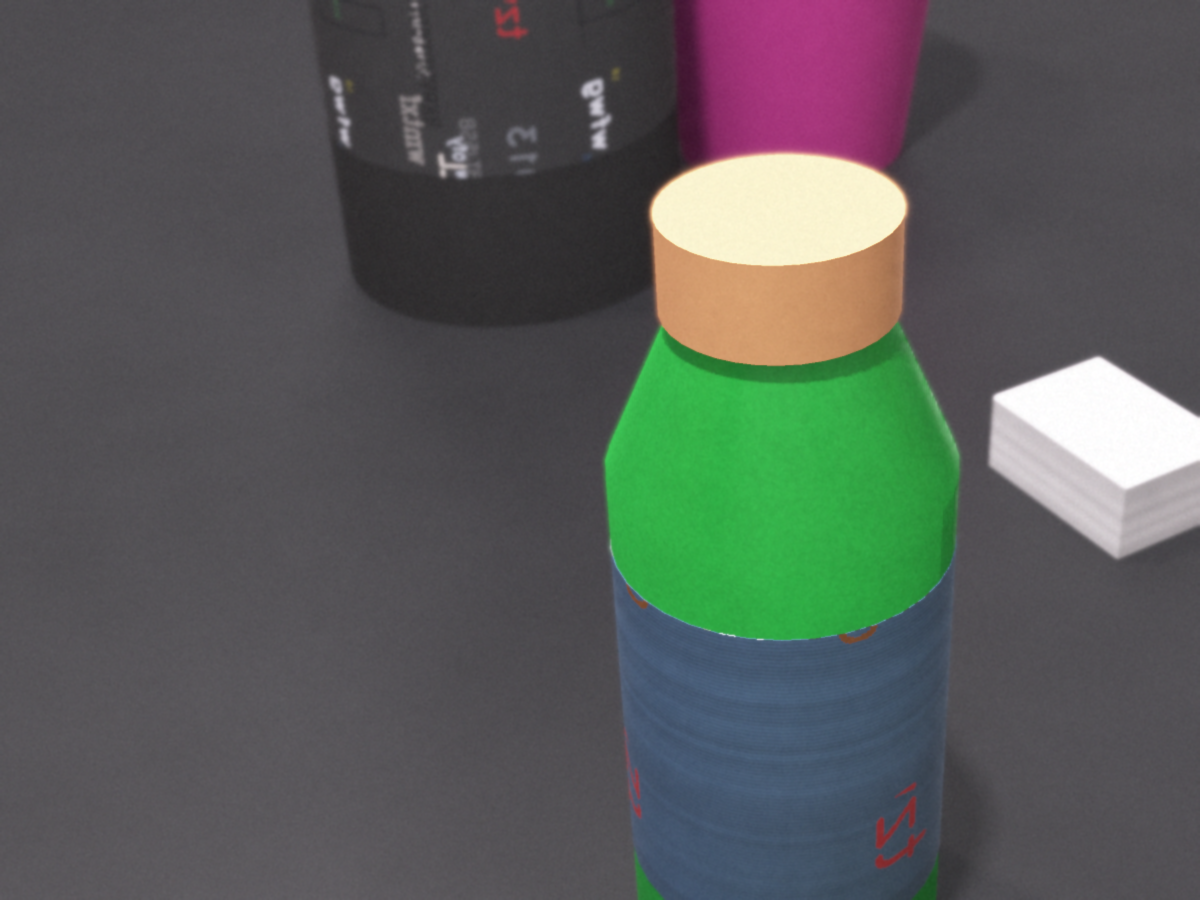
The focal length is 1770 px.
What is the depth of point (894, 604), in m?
0.219
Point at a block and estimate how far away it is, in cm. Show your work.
Position in the image: (1101, 455)
Opposite edges: (1057, 514), (1148, 389)
Size in pixels = sqrt((1148 - 1057)^2 + (514 - 389)^2) = 155 px
True size: about 3.2 cm
Distance = focal length * true size / size in pixels = 1770 * 3.2 / 155 = 36.5 cm
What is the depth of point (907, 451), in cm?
21.4
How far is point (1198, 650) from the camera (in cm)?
31.6
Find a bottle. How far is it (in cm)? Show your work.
Position in the image: (783, 548)
Opposite edges: (609, 527), (956, 527)
Size in pixels = 956 - 609 = 347 px
True size: about 4.4 cm
Distance = focal length * true size / size in pixels = 1770 * 4.4 / 347 = 22.4 cm
